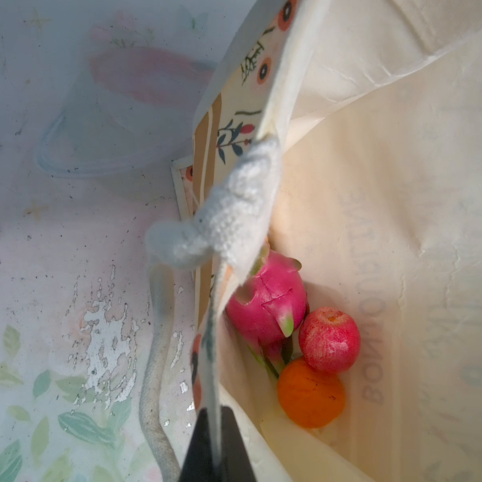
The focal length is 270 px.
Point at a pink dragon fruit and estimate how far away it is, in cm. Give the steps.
Location: (268, 303)
Endpoints: (246, 341), (297, 260)
Size in pixels = √((297 - 246)² + (341 - 260)²) = 96 px
Real size ≈ 8.5 cm
Distance from the camera = focal length × real size / size in pixels = 270 × 8.5 / 96 = 23.9 cm
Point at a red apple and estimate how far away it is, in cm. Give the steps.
Location: (329, 337)
Endpoints: (299, 336), (360, 343)
Size in pixels = √((360 - 299)² + (343 - 336)²) = 61 px
Real size ≈ 5.7 cm
Distance from the camera = focal length × real size / size in pixels = 270 × 5.7 / 61 = 25.2 cm
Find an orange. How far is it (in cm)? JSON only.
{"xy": [311, 392], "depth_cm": 23.9}
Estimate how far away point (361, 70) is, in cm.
14.9
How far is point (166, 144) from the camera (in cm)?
34.8
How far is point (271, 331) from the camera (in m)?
0.24
